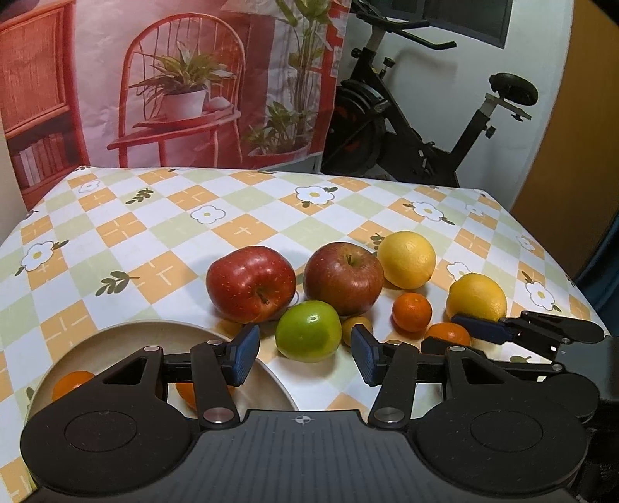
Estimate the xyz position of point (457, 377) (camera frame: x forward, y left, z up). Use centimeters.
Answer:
(7.3, -4.6, -3.4)

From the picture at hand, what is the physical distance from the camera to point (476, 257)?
350mm

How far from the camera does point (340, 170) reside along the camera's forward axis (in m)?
1.432

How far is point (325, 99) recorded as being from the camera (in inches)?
44.41

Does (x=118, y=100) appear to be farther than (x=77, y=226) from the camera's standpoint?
Yes

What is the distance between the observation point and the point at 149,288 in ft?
0.806

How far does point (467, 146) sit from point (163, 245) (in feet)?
3.722

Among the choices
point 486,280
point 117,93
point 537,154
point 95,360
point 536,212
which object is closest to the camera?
point 95,360

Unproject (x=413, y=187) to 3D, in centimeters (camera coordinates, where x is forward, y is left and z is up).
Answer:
(49.3, -20.1, 13.5)

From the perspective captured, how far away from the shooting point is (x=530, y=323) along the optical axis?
17.7cm

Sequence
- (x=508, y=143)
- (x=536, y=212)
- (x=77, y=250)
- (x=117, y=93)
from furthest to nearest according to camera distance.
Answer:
(x=508, y=143)
(x=536, y=212)
(x=117, y=93)
(x=77, y=250)

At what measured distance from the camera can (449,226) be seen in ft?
1.313

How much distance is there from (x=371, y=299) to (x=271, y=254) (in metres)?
0.087

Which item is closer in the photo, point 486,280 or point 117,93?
point 486,280

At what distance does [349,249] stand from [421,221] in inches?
8.57

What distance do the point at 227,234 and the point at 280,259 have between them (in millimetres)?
125

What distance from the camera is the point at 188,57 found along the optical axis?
0.618 metres

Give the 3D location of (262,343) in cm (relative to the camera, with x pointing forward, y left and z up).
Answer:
(22.3, 3.2, -6.5)

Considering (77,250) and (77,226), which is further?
(77,226)

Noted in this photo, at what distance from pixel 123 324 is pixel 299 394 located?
0.139 metres

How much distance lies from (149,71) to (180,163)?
323 millimetres

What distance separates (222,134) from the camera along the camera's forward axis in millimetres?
878

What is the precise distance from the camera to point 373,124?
1184mm
